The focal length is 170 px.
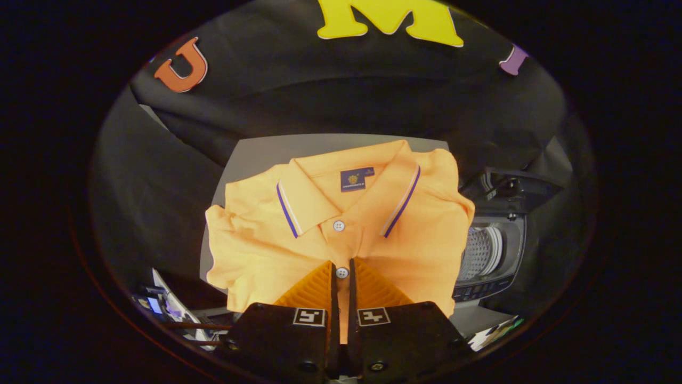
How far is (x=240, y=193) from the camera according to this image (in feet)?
0.673

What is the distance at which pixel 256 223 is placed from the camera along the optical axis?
18.5 cm
